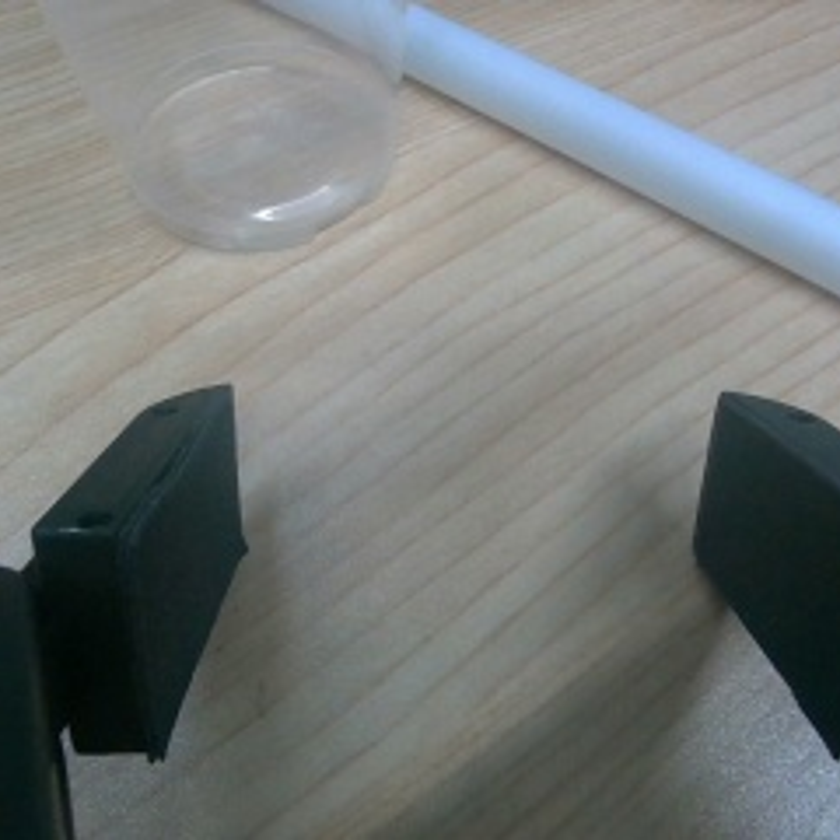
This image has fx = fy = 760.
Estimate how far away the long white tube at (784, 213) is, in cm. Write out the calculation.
Real span ≈ 1.2 cm
Opposite edges: (763, 255), (798, 187)
Apparent span = √((798 − 763)² + (255 − 187)²) = 76 px
Distance = focal length × real span ÷ apparent span = 760 × 1.2 ÷ 76 = 12.0 cm
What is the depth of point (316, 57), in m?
0.102
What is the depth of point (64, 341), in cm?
12.0
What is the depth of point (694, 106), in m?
0.148
